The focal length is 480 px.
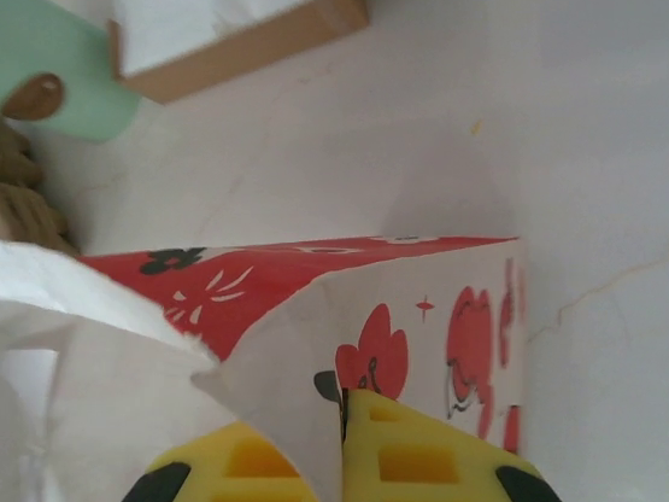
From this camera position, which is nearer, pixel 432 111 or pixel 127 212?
pixel 432 111

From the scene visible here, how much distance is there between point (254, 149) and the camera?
1.291 ft

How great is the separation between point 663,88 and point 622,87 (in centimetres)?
2.2

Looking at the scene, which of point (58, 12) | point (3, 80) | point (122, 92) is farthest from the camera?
point (122, 92)

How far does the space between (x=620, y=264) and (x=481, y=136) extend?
119 mm

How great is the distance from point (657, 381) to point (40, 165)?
57.0 centimetres

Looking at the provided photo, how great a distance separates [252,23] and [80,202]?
10.25 inches

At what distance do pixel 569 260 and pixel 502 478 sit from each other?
270mm

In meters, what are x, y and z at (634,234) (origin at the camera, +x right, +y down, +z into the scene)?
(0.183, -0.010, 0.285)

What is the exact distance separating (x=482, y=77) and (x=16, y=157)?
428mm

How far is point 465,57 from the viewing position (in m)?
0.331

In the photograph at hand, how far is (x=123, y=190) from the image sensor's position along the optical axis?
447mm

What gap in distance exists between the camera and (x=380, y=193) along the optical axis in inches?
13.74

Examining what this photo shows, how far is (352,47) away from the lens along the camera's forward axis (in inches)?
14.35

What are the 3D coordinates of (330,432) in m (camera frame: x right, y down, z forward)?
(-0.001, 0.027, 0.071)

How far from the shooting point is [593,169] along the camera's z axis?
0.296 m

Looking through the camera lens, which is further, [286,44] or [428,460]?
[286,44]

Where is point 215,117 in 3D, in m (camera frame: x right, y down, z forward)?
(-0.104, -0.116, 0.411)

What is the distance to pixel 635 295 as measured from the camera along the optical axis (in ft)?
0.930

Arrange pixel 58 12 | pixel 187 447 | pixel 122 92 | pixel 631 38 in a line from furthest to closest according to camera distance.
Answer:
pixel 122 92
pixel 58 12
pixel 631 38
pixel 187 447

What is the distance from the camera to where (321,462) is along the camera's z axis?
6.5 cm

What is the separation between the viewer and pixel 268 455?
7.2cm

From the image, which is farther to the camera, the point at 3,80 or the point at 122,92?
the point at 122,92
